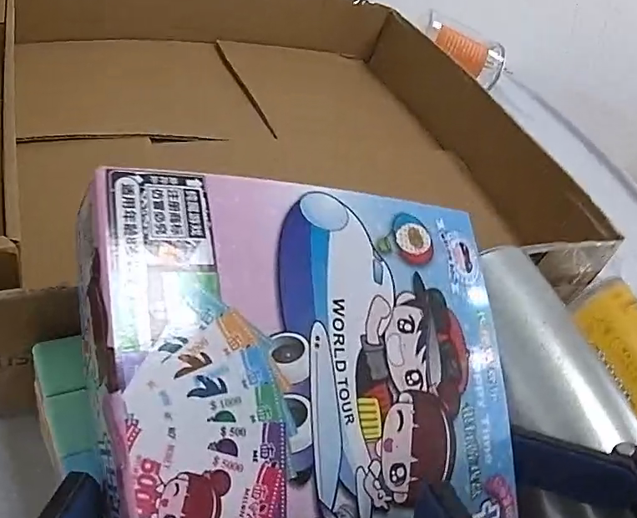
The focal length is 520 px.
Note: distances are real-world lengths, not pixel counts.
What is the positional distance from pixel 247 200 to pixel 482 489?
10.4 centimetres

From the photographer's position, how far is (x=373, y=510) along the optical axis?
0.373ft

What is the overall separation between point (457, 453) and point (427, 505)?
1.29 inches

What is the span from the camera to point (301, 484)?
0.108 metres

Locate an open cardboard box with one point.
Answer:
[171, 119]

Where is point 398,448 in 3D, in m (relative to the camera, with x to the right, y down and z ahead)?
(0.021, 0.047, 0.123)

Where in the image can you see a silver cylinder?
(563, 369)

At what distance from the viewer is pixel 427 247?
150 mm

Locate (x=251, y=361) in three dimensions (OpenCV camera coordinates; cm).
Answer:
(-1.5, 2.3, 11.2)

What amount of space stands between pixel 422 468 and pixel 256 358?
5.4cm

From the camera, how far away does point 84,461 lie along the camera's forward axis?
0.121 meters

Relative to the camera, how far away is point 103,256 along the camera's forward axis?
104 mm

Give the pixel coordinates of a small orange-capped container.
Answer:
[463, 48]

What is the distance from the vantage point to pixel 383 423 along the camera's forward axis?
0.405ft

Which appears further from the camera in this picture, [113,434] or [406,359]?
[406,359]

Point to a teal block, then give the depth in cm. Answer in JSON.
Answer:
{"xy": [67, 403], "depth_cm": 13.0}

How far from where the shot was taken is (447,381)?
0.139 metres

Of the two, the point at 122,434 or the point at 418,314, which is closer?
the point at 122,434

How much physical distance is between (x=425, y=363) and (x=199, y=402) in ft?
0.208

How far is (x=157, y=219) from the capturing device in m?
0.113
